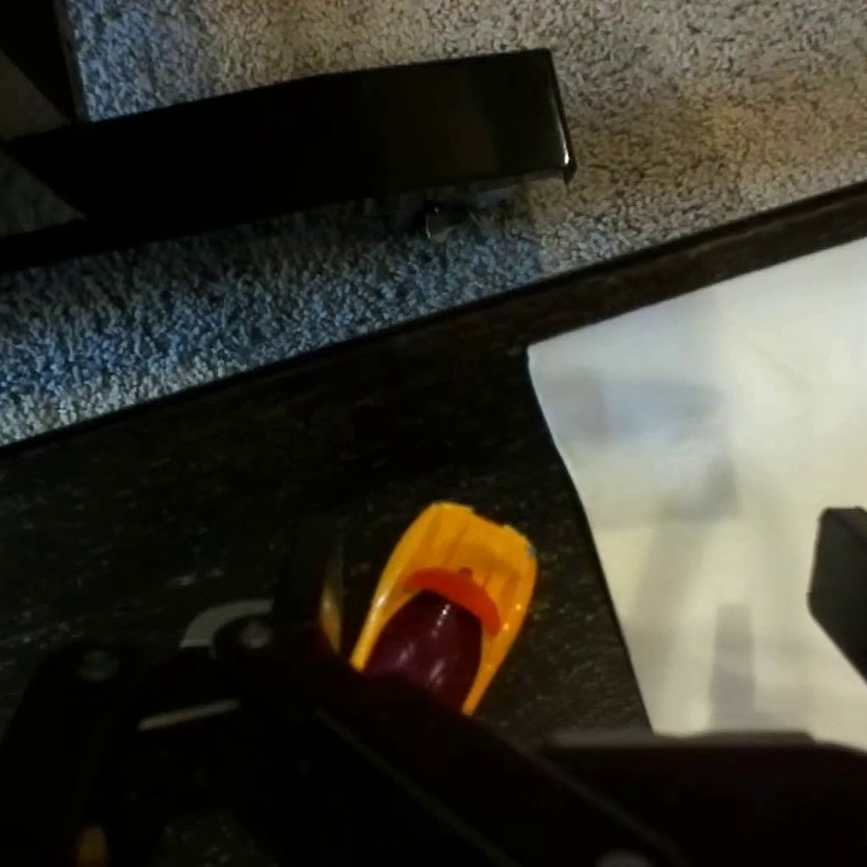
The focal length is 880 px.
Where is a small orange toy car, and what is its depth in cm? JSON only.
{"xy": [459, 576], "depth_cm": 17.6}
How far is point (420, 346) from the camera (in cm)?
19.8
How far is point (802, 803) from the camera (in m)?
0.09
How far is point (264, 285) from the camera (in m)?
0.60
